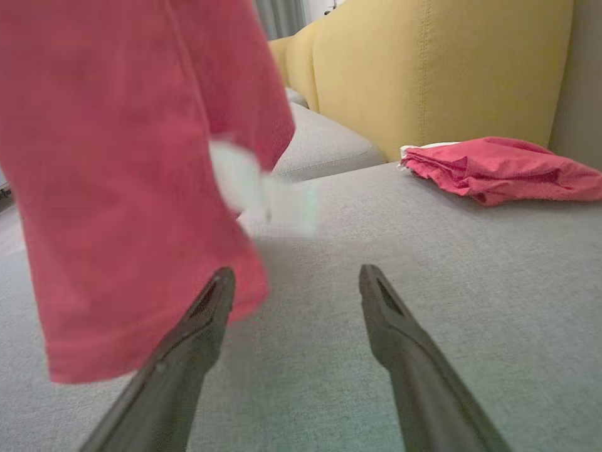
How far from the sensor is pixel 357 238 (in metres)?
0.290

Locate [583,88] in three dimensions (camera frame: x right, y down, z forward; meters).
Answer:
(0.505, -0.245, 0.563)

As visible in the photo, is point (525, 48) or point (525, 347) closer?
point (525, 347)

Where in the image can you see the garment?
(129, 189)

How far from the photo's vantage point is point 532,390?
0.515ft

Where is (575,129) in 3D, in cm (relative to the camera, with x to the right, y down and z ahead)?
(51.4, -18.1, 59.0)

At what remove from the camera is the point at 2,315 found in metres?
0.278

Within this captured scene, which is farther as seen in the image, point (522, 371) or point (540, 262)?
point (540, 262)

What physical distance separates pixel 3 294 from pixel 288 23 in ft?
11.493

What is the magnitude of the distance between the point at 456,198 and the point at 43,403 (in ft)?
1.292

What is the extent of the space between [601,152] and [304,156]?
0.541 metres

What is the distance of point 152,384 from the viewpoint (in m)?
0.062

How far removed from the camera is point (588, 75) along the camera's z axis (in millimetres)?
551

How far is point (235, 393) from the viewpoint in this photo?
175 millimetres

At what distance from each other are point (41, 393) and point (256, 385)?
15.2 centimetres

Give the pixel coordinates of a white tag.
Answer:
(261, 189)

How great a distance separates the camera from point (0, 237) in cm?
165.0

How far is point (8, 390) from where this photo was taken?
0.649 ft

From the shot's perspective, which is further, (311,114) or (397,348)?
(311,114)
